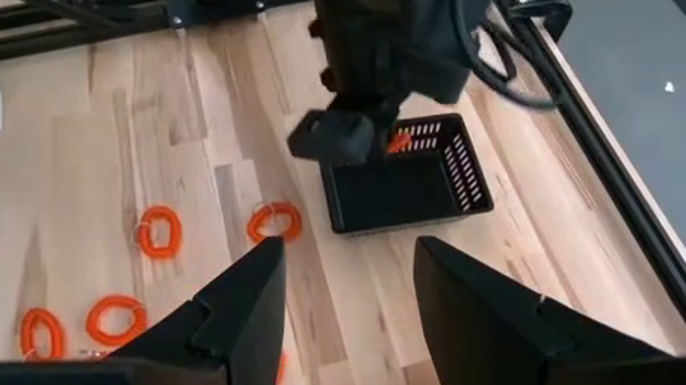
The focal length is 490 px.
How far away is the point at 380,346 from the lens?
468 mm

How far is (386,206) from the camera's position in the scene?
1.728ft

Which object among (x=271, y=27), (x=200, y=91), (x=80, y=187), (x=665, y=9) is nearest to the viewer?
(x=80, y=187)

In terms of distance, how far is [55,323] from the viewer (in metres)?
0.45

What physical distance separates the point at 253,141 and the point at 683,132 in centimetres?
158.7

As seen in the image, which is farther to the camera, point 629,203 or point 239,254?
point 629,203

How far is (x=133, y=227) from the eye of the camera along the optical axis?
0.50 metres

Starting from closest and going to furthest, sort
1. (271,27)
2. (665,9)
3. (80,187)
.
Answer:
(80,187), (271,27), (665,9)

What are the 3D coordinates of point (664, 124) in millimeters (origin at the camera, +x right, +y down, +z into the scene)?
(1022, -219, 1616)

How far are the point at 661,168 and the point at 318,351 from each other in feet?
4.87

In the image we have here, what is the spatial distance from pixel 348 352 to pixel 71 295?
276 mm

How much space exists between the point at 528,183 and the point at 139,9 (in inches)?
20.70

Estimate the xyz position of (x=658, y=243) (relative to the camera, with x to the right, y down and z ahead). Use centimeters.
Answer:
(31.7, 5.1, 51.5)

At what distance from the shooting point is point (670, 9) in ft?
6.03

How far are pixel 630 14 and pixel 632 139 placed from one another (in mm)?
556

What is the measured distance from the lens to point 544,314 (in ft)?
0.23

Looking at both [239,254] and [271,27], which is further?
[271,27]

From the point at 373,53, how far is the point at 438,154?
0.788 ft

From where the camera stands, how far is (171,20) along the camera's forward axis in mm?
604

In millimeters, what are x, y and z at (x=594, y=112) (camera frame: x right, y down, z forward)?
(289, -93, 578)

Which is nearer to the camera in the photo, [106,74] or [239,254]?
[239,254]

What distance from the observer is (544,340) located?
0.211ft

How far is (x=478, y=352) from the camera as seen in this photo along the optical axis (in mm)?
77
